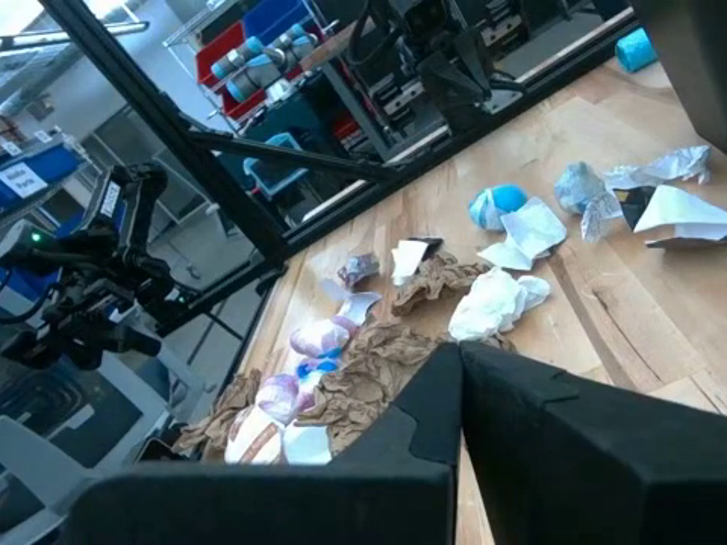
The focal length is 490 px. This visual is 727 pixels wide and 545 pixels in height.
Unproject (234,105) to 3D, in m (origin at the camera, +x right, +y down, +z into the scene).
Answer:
(-0.747, -0.978, 2.964)

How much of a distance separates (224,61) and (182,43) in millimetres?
2177

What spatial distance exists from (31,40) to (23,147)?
964 mm

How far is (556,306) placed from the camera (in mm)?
326

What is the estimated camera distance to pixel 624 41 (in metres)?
0.557

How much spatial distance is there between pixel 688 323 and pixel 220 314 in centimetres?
79.0

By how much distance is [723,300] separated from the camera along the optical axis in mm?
246

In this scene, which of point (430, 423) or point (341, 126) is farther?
point (341, 126)

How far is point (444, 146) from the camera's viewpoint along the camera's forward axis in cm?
71.6

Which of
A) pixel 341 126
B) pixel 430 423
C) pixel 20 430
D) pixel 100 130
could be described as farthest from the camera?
pixel 100 130

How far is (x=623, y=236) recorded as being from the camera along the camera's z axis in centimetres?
33.8

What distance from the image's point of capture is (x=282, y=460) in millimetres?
367

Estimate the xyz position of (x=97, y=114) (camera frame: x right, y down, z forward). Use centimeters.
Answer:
(-230.5, -138.2, 453.3)

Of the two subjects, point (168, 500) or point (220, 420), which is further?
point (220, 420)

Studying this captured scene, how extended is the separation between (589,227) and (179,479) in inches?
14.15

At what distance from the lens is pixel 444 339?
374 mm

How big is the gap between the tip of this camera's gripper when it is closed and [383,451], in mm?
50

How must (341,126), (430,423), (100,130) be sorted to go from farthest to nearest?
(100,130)
(341,126)
(430,423)

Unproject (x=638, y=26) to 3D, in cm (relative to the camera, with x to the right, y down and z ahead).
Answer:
(37.8, -34.0, 63.9)

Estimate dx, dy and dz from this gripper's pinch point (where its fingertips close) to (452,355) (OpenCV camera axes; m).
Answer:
(-0.004, -0.004, -0.012)

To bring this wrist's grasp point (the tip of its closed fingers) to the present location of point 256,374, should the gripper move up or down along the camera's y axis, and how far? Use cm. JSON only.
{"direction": "down", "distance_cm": 7.3}

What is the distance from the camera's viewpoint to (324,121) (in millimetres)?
2763

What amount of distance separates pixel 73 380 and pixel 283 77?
2000 mm

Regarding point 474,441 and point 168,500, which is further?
point 474,441

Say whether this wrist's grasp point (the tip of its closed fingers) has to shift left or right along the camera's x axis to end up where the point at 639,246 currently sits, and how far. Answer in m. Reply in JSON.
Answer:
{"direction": "right", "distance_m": 0.168}

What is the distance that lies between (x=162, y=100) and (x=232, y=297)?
1.156 ft

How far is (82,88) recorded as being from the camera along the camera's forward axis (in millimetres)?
4453
